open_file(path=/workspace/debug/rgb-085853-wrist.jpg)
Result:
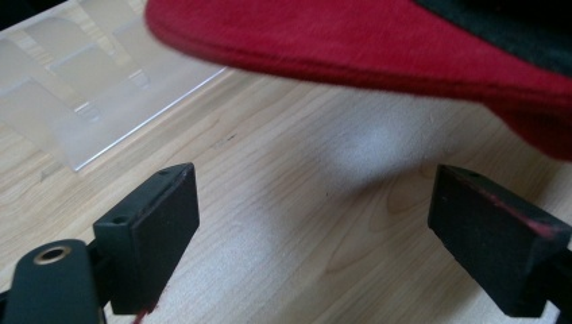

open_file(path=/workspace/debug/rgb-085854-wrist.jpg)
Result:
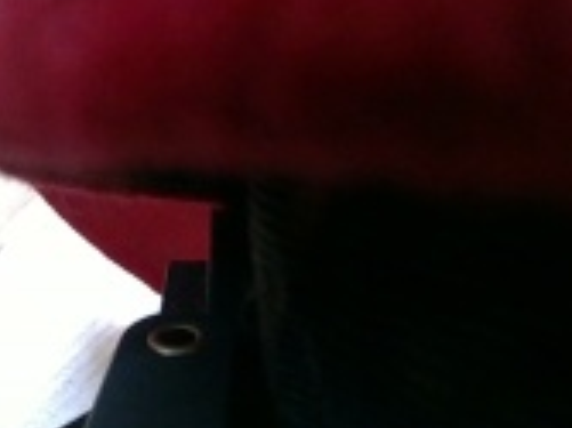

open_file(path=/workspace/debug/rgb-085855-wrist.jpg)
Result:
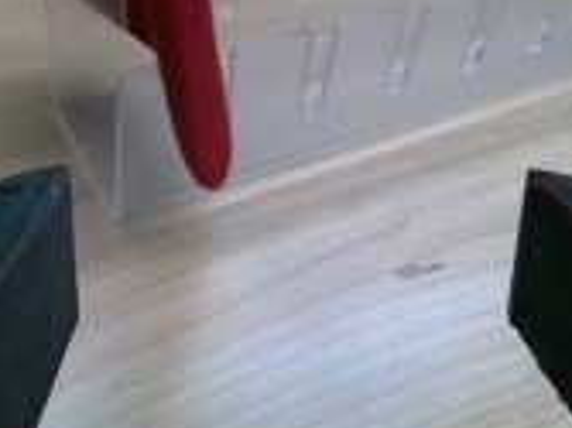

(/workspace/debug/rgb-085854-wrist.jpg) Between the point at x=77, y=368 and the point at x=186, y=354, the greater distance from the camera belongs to the point at x=77, y=368.
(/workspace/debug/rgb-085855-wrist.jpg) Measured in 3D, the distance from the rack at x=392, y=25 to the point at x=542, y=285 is eight inches.
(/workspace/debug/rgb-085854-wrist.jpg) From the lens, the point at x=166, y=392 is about three inches away.
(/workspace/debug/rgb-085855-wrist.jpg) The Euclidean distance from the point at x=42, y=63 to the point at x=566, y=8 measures nine inches.
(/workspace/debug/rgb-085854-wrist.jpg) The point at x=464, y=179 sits two inches from the camera.
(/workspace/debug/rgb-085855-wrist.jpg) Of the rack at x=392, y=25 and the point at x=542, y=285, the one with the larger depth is the rack at x=392, y=25.
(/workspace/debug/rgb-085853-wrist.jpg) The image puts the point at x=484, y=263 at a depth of three inches.
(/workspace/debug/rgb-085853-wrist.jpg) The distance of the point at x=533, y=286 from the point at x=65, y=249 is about four inches.
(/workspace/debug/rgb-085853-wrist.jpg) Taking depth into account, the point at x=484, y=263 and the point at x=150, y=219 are three inches apart.
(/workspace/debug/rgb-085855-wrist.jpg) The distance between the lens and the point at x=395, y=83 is twelve inches.
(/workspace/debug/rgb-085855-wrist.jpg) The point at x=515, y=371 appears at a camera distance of ten inches.
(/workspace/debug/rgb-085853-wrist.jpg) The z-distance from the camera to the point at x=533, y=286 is three inches.
